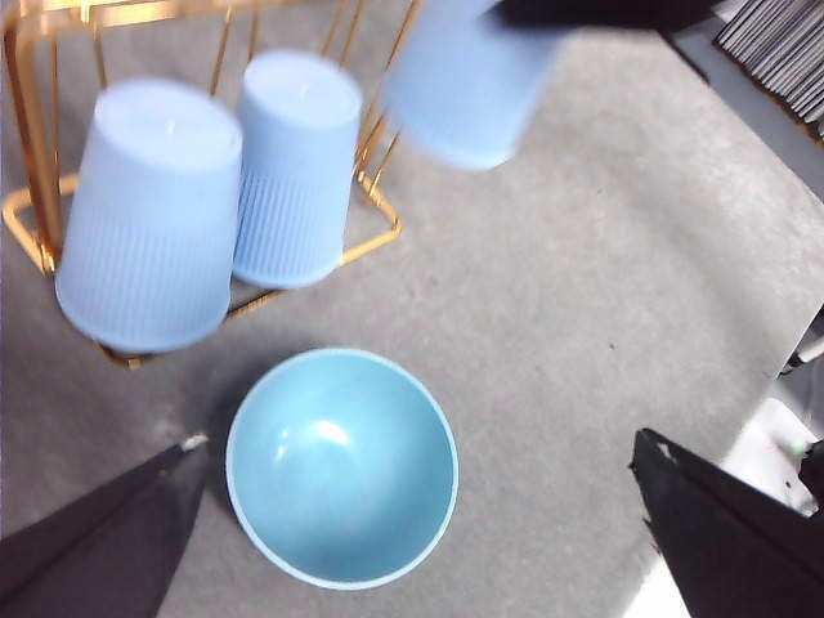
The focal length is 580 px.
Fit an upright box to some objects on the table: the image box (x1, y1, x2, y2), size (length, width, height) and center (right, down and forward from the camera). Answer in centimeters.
1. light blue bowl: [227, 349, 458, 590], [11.7, 11.5, 5.7], [-4.1, 8.8, 32.0] cm

